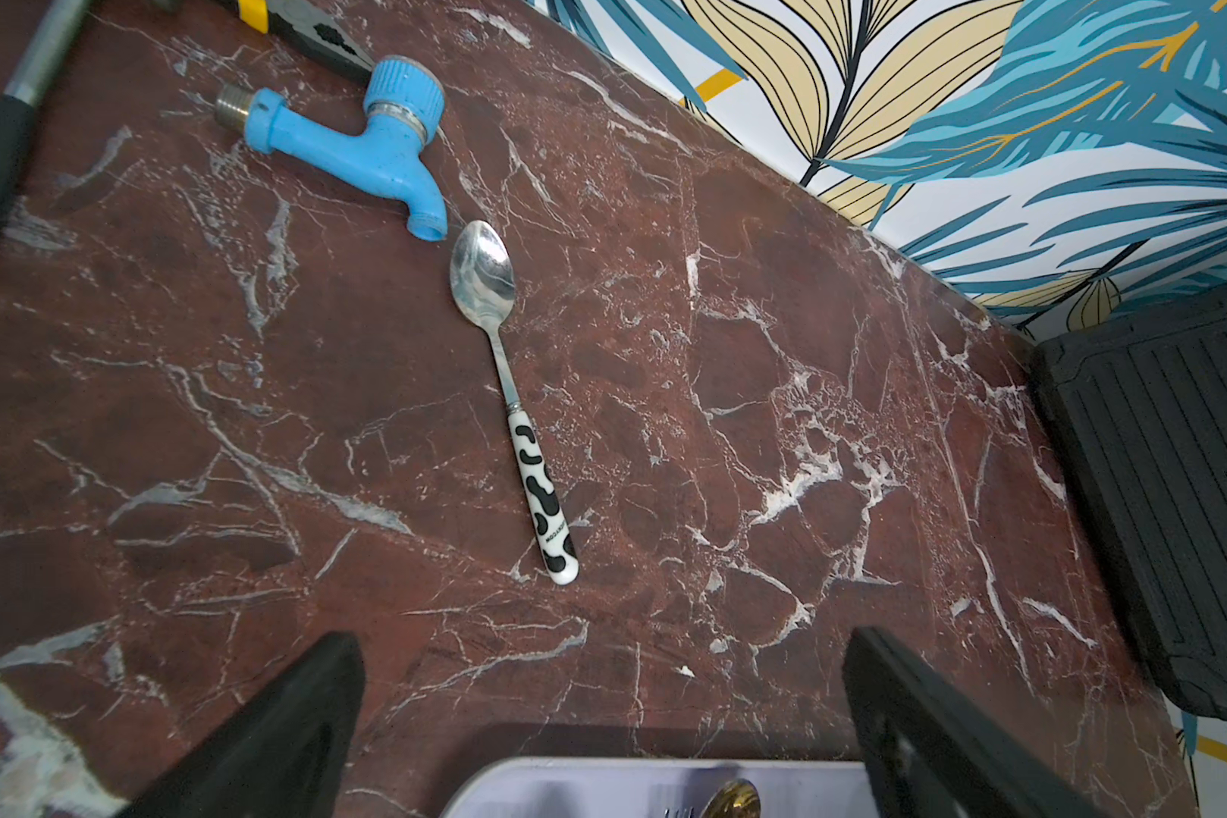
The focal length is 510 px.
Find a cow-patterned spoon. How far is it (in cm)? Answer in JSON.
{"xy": [506, 396], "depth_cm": 27.0}
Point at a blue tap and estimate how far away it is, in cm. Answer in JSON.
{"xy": [365, 136], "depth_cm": 25.9}
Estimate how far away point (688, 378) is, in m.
0.347
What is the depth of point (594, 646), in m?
0.253
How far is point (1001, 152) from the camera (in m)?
0.501
